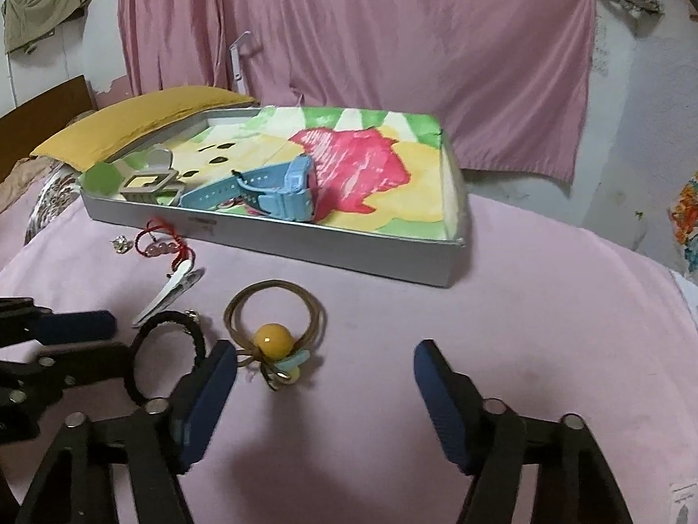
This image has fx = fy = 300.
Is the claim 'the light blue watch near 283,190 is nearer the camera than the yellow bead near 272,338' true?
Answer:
no
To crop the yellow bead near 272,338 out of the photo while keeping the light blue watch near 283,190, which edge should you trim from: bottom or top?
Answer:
bottom
